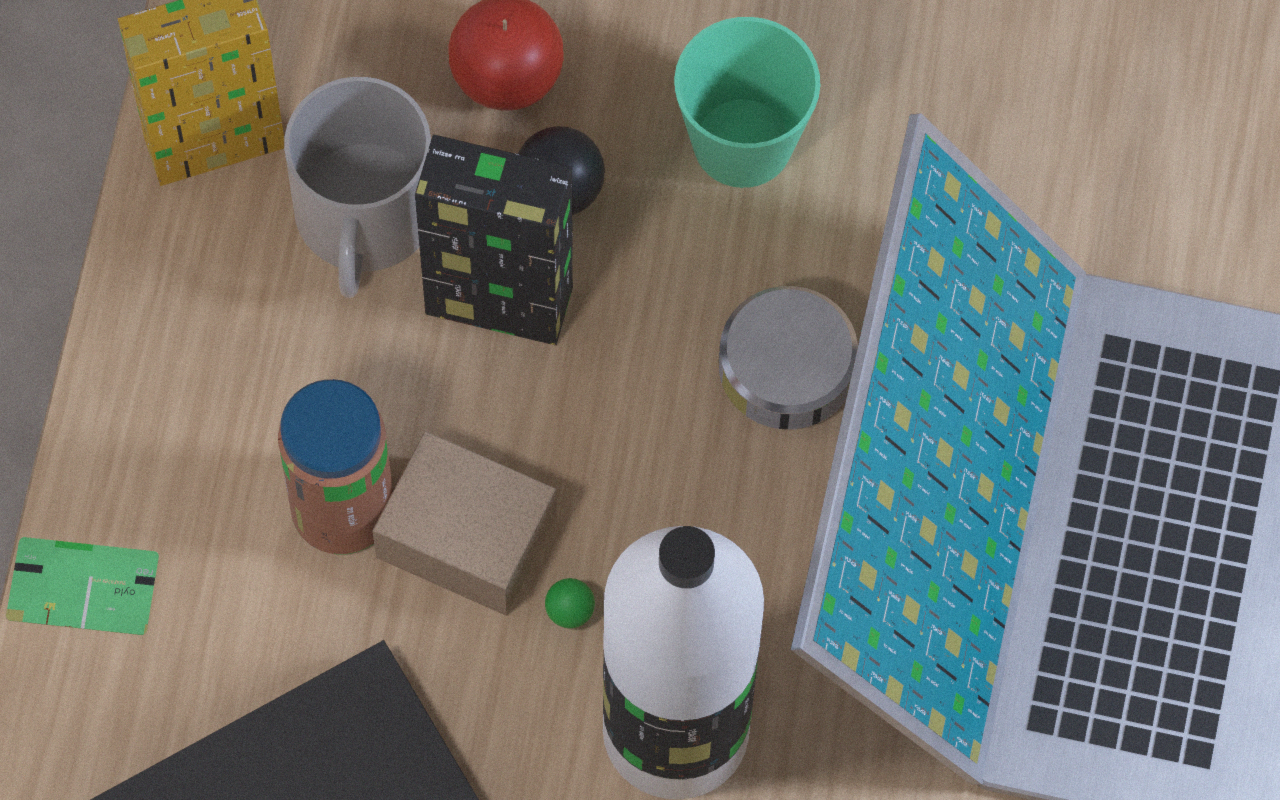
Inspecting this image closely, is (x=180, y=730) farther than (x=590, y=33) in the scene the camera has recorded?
No

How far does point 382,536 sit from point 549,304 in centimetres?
17.6

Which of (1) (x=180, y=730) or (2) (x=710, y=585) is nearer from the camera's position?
(2) (x=710, y=585)

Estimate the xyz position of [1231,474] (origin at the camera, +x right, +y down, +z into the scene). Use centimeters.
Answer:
(36.2, 4.6, 264.6)

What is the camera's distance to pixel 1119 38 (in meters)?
2.770

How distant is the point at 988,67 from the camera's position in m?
2.761

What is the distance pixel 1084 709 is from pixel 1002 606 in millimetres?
79

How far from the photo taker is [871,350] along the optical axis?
2490 mm

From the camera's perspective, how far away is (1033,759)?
2.577m

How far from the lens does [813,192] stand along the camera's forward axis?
272.7cm

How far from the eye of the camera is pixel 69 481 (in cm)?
264.9

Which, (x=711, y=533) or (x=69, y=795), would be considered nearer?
(x=711, y=533)

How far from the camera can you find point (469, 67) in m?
2.698

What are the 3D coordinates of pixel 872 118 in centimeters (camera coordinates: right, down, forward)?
(14.8, -17.9, 274.7)

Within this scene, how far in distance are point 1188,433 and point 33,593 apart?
28.03 inches

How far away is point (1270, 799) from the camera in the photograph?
256.9cm

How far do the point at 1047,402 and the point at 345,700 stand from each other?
468mm
